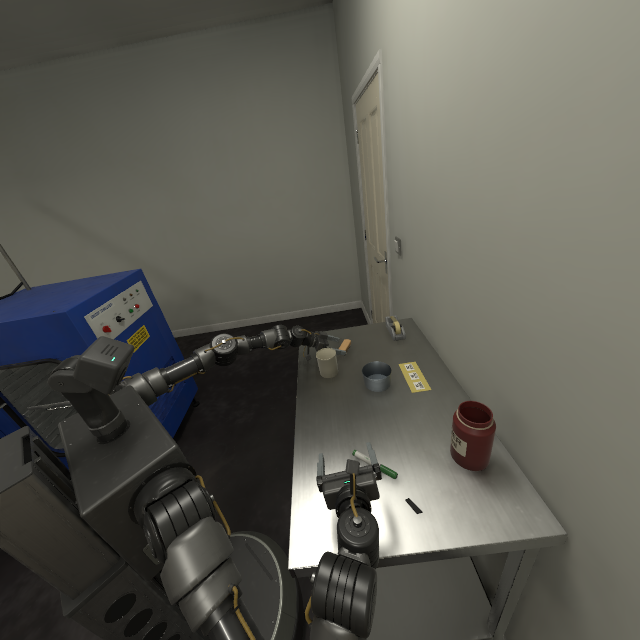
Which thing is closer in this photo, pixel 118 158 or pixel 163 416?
pixel 163 416

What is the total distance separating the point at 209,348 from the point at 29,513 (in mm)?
595

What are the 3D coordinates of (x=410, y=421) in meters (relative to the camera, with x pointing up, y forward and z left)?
(-0.326, 0.899, -0.291)

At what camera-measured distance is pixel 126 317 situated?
1699 millimetres

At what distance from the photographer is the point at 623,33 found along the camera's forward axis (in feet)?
1.163

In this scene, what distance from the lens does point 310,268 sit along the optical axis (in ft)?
10.941

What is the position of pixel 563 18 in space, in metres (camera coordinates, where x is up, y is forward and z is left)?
(0.460, 0.427, -0.372)

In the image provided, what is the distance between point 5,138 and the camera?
2.637 meters

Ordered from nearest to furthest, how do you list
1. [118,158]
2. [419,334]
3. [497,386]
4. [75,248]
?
[497,386] → [419,334] → [118,158] → [75,248]

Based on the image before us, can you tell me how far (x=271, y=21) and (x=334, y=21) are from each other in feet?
1.730

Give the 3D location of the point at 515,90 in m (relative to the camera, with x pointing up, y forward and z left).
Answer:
(0.445, 0.543, -0.379)

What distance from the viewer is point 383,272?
79.14 inches

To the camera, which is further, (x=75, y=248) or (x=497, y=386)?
(x=75, y=248)

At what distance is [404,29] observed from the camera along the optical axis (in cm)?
100.1

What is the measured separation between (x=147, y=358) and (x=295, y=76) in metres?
2.686

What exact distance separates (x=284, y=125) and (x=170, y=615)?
3.277 m

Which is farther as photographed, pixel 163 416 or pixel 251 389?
pixel 251 389

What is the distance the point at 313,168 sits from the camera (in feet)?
9.353

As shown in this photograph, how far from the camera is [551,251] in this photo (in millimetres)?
518

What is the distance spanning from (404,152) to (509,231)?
30.60 inches

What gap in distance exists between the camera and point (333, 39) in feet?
7.891

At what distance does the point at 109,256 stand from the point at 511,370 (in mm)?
3886

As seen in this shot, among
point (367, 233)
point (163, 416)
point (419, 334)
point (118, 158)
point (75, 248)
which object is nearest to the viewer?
point (419, 334)
